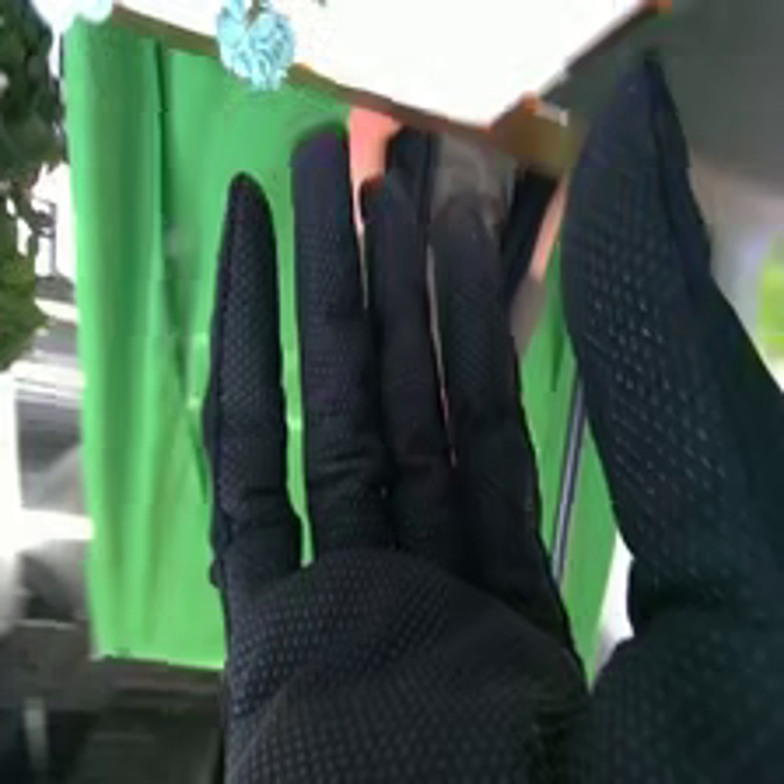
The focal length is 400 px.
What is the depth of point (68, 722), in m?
2.513
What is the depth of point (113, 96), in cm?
116.7
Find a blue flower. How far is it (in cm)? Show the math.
Pixel: (260, 43)
Edges: (218, 45), (292, 45)
Span in the image = 292 - 218 = 74 px
Real span: about 4.1 cm
Depth = focal length * real span / span in the image = 400 * 4.1 / 74 = 22.2 cm
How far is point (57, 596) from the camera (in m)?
3.004
